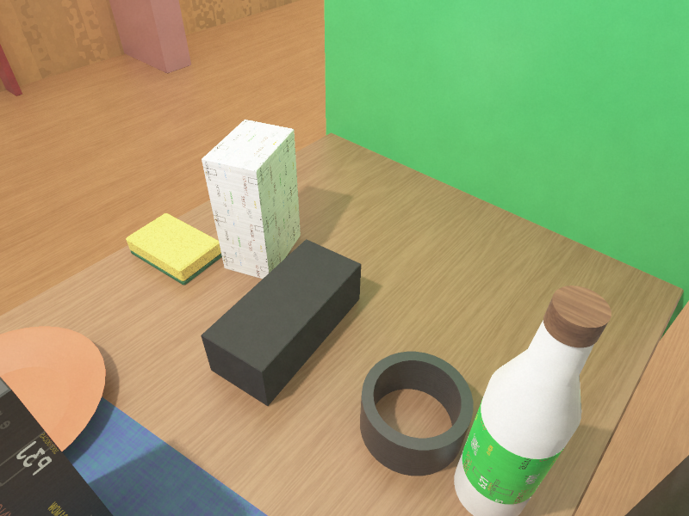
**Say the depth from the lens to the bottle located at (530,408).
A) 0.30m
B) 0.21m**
A

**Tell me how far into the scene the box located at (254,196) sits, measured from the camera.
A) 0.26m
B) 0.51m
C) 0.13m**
B

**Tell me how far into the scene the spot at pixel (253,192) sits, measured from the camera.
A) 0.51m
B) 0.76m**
A

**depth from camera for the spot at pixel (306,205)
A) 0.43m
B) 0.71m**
B

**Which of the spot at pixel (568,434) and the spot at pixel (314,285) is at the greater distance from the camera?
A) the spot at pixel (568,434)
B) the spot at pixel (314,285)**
B

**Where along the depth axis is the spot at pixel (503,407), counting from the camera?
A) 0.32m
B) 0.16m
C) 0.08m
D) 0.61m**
A

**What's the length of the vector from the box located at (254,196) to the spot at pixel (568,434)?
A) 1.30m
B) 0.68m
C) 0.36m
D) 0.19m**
C

